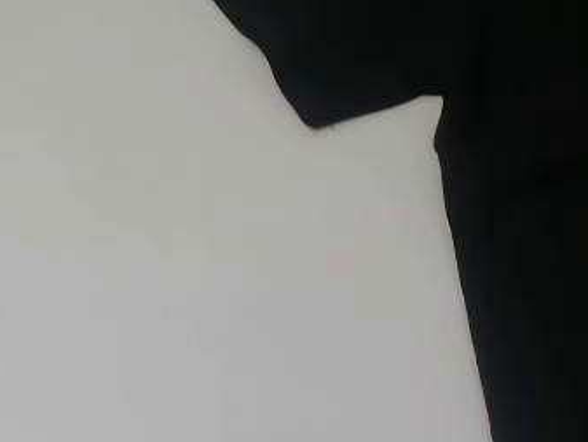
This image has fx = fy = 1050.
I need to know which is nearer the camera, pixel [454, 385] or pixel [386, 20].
Pixel [454, 385].
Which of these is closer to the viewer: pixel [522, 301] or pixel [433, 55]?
Pixel [522, 301].
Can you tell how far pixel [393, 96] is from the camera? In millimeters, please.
Approximately 528 millimeters.
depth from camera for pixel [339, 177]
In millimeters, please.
Approximately 502 millimeters.
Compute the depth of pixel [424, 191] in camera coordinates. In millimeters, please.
Approximately 499 millimeters.
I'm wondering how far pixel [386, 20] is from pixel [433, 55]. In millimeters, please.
Approximately 33 millimeters.
